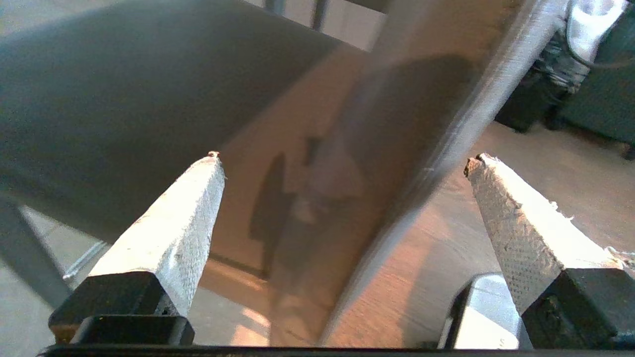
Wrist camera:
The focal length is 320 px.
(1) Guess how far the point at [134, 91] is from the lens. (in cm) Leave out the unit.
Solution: 32.2
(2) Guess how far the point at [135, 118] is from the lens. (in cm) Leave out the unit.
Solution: 29.9
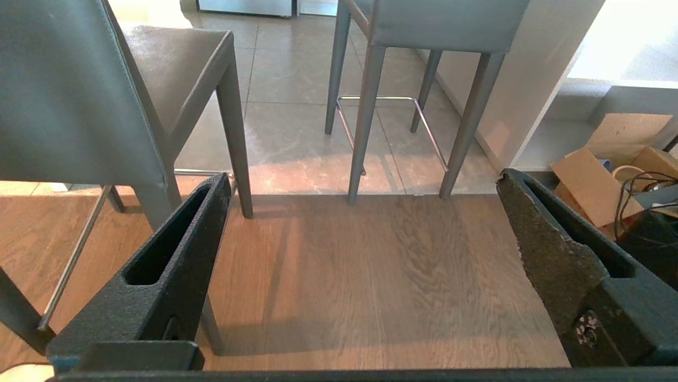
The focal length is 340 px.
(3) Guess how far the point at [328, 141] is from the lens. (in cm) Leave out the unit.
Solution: 138.1
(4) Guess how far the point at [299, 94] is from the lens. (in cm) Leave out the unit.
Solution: 161.5
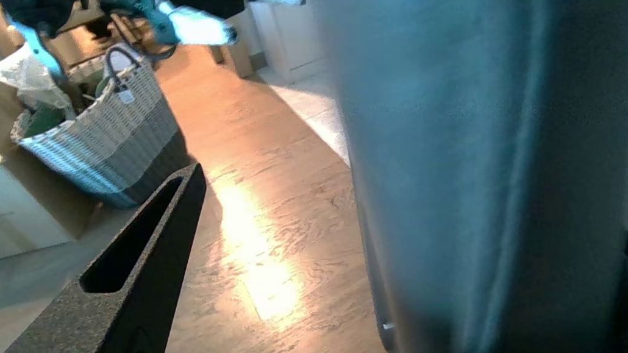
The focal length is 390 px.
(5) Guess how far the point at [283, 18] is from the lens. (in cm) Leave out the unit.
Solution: 154.1
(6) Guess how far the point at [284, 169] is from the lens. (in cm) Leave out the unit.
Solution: 127.4
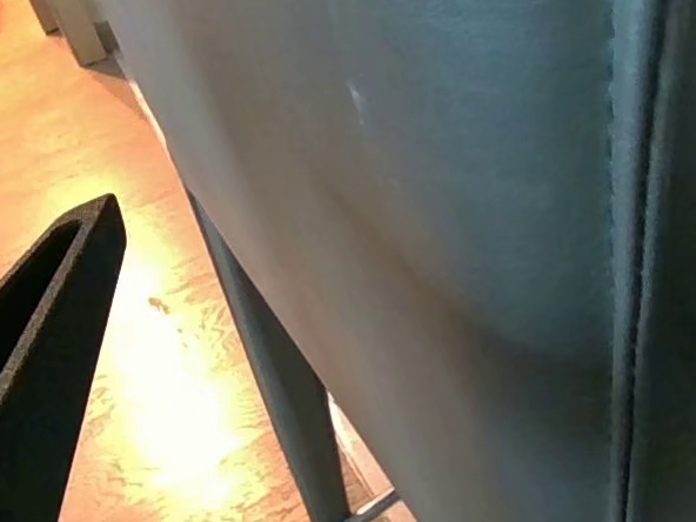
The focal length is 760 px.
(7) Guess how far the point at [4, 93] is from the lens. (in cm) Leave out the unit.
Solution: 177.3
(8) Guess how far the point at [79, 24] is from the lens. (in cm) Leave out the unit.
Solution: 173.4
